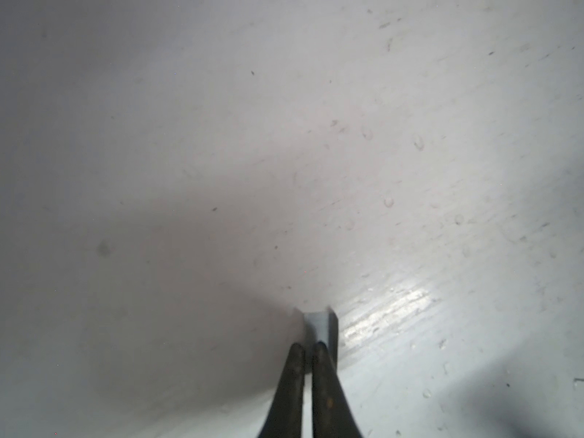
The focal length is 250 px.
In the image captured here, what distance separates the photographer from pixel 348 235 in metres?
0.09

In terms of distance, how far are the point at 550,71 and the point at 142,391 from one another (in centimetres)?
19.3

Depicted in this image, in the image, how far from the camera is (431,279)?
9.6 centimetres

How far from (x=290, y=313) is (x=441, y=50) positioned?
107 millimetres

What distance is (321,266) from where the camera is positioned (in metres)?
0.09

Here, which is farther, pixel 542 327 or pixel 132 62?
pixel 542 327

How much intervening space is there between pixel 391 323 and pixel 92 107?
12.7 centimetres

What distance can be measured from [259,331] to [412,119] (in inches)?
3.68

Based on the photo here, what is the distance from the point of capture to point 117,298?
90 mm

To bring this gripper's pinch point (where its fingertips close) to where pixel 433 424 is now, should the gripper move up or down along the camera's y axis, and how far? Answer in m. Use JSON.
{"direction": "down", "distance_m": 0.034}

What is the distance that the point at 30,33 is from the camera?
7.9 cm

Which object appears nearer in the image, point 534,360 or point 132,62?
point 132,62

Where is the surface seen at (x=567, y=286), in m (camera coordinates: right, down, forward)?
(0.121, 0.028, 0.101)

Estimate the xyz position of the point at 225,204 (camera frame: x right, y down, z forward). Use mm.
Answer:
(-23, -5, 88)

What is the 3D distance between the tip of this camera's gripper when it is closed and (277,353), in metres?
0.01

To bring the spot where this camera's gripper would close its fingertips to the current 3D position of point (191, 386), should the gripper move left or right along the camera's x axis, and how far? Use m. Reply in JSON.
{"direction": "left", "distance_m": 0.043}

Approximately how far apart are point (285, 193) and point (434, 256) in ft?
0.21

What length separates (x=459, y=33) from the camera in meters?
0.09

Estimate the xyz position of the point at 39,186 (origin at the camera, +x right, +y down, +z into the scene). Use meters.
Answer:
(-0.080, -0.010, 0.084)

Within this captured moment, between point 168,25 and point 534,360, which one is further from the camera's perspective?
point 534,360

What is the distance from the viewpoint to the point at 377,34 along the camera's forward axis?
0.273 ft

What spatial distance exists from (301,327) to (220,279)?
3.5 cm

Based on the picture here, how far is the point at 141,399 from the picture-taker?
95 mm

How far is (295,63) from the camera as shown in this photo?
83 mm

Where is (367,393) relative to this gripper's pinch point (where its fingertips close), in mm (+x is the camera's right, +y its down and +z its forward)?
(26, 18, 6)
